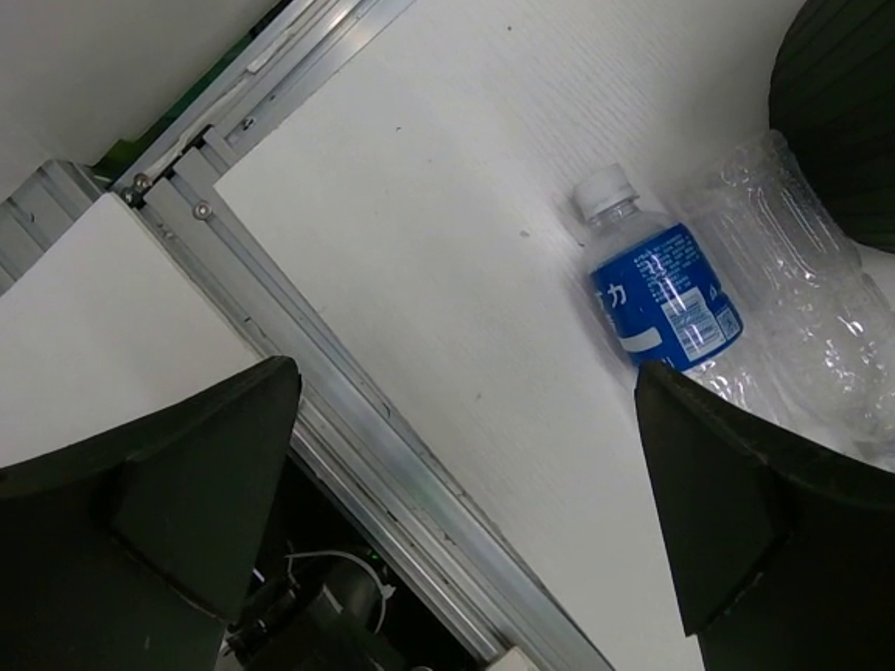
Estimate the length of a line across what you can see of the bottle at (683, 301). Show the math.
Real size ≈ 6.1 cm
Edges: (618, 340), (719, 281)
Size in the image = sqrt((719 - 618)^2 + (340 - 281)^2) = 117 px
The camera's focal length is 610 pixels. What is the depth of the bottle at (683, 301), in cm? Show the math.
Depth = focal length * real size / size in the image = 610 * 6.1 / 117 = 31.8 cm
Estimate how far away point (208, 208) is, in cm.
40.4
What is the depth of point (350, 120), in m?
0.380
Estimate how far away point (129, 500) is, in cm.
8.2
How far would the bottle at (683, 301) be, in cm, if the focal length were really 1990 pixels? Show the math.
Depth = focal length * real size / size in the image = 1990 * 6.1 / 117 = 103.8 cm
